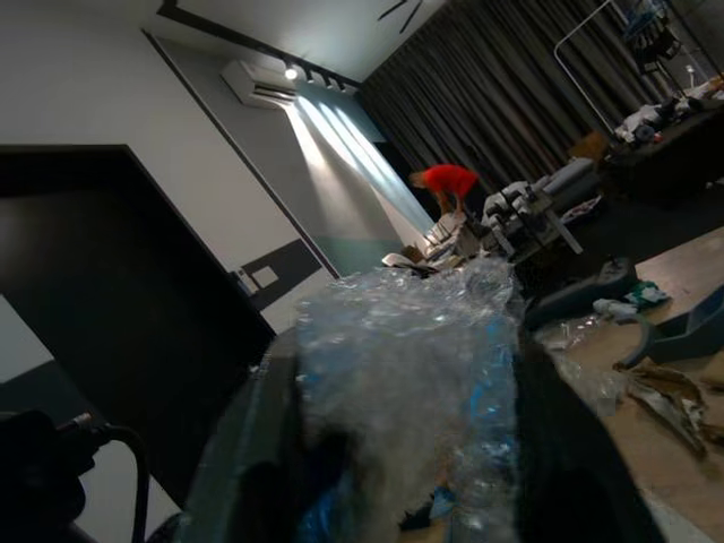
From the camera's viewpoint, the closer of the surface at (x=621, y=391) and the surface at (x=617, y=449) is the surface at (x=617, y=449).
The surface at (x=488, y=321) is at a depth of 8.2 centimeters.
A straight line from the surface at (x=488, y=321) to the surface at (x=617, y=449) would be 2.7 centimeters long.
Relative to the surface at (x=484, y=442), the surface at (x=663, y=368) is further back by 34.1 centimeters.
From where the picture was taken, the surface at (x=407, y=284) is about 9.7 centimeters away.
